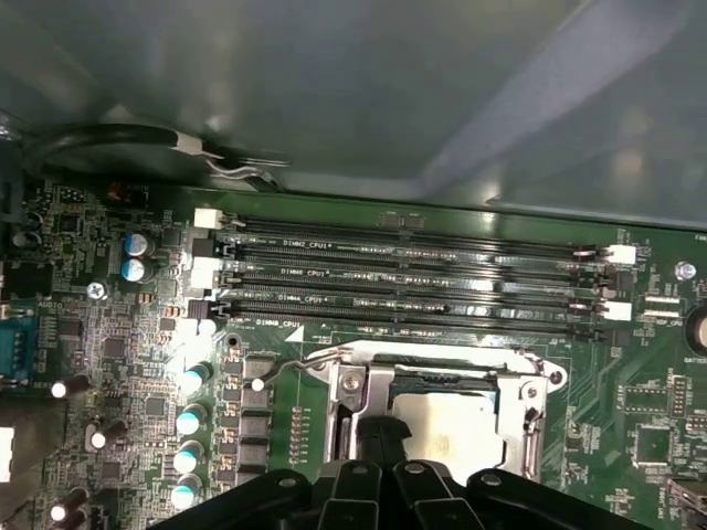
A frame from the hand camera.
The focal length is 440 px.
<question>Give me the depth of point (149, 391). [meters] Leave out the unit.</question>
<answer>0.160</answer>
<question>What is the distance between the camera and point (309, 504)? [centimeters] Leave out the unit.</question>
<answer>10.4</answer>
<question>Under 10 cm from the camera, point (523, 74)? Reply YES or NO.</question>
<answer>YES.</answer>
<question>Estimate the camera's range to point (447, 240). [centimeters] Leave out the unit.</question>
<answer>16.8</answer>
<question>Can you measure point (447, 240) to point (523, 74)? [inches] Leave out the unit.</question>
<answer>3.9</answer>
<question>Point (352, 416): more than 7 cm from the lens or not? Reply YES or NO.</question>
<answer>YES.</answer>
